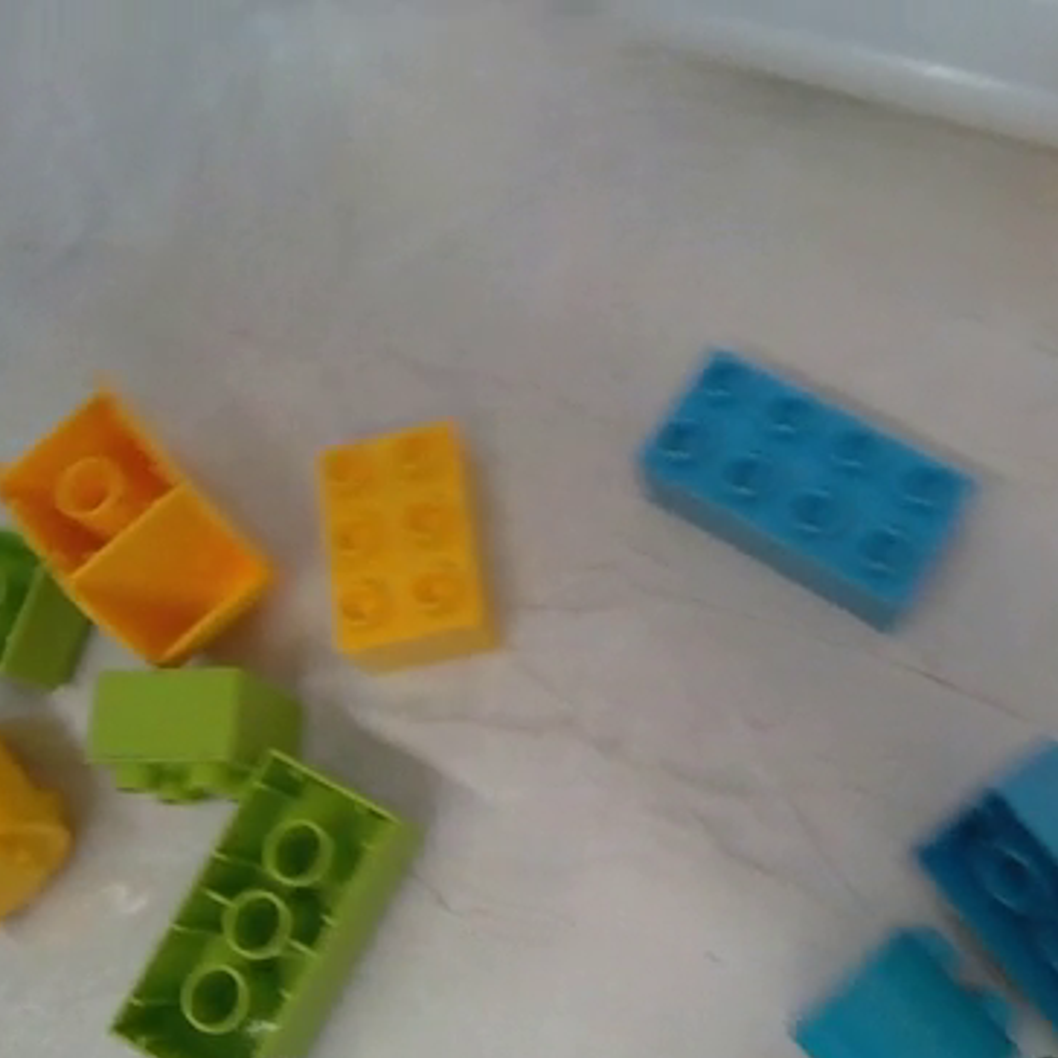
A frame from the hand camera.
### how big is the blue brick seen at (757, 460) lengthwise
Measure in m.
~0.064 m

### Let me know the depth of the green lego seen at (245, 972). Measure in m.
~0.223 m

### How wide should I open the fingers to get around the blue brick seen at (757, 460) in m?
~0.035 m

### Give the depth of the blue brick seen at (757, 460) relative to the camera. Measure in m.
~0.233 m

